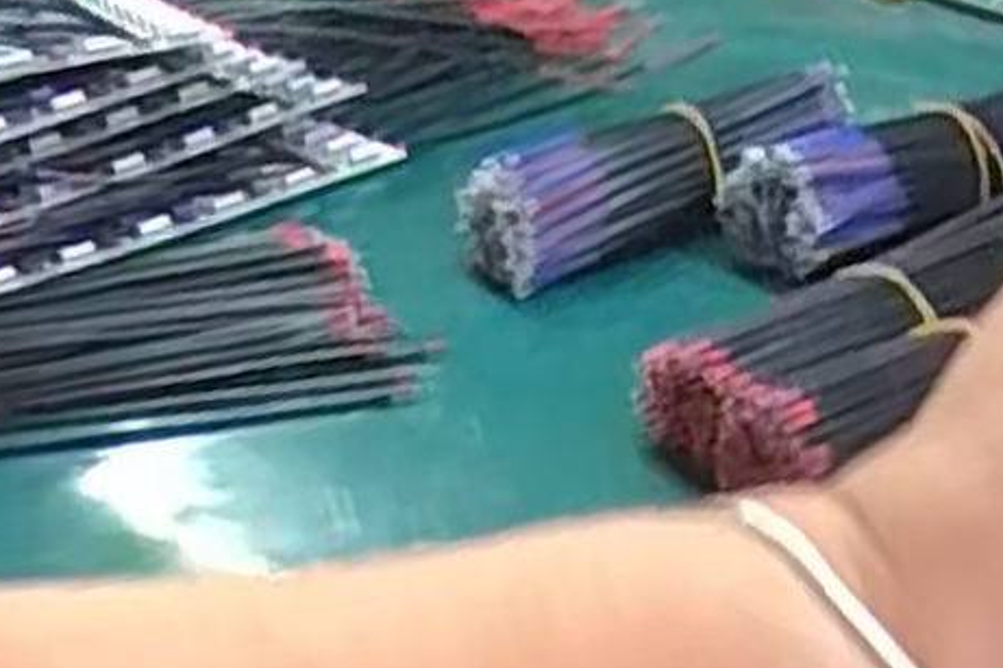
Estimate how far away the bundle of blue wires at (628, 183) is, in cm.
62.6
